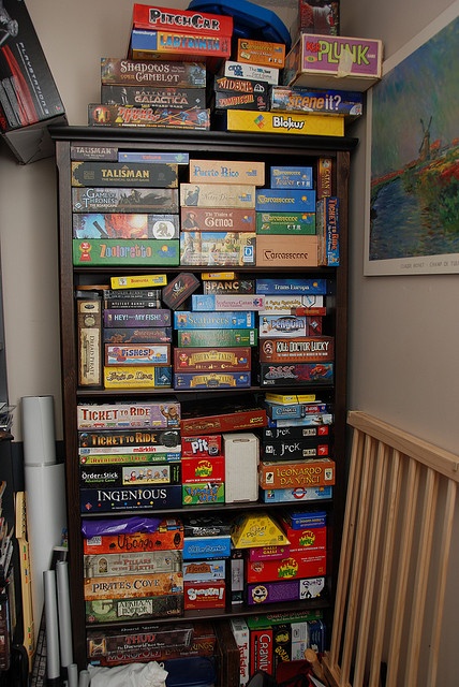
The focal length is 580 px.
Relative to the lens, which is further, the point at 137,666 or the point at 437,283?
the point at 137,666

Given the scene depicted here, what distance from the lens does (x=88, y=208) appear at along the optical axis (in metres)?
1.94

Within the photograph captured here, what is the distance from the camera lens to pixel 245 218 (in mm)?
2035

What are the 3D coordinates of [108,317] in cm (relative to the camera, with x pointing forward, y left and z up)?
(200, 42, 9)

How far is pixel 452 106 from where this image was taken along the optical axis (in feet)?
4.97

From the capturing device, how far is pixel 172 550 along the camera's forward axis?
6.77 ft

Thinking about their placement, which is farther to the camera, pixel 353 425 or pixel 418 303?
pixel 353 425

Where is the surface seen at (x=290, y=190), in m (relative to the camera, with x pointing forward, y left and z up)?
(2.08, -0.22, 0.55)

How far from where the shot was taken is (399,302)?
5.95 feet

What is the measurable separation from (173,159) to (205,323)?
571mm

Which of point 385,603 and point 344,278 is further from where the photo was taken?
point 344,278

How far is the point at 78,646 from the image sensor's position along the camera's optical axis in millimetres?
2031

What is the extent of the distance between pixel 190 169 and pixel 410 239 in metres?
0.78

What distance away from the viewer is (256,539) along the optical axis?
2094 millimetres

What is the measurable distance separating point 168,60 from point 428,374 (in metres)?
1.31

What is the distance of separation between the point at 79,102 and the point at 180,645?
2.06 m

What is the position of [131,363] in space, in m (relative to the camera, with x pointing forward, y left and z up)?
(2.02, 0.34, -0.07)

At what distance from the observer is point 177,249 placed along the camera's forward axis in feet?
6.55

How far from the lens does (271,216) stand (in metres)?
2.07

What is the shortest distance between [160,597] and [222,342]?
0.93 m

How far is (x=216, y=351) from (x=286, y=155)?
2.41 feet
